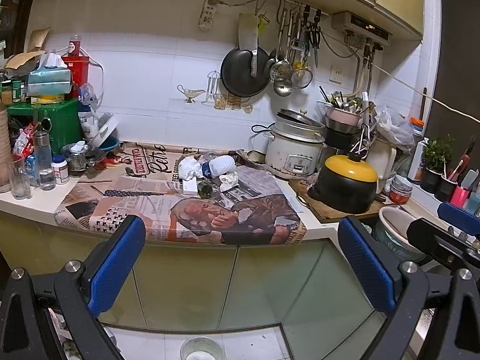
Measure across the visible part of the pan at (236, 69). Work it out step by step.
True size ≈ 20.0 cm
Opposite edges: (220, 73), (267, 71)
Apparent size = √((267 − 220)² + (73 − 71)²) = 47 px
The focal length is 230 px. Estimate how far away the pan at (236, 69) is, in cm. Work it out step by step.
Depth = focal length × true size ÷ apparent size = 230 × 20.0 ÷ 47 = 97.9 cm
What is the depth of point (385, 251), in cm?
7.6
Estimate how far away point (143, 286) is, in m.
0.648
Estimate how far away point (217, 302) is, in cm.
75.1
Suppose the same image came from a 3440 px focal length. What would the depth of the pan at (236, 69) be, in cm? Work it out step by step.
Depth = focal length × true size ÷ apparent size = 3440 × 20.0 ÷ 47 = 1463.8 cm
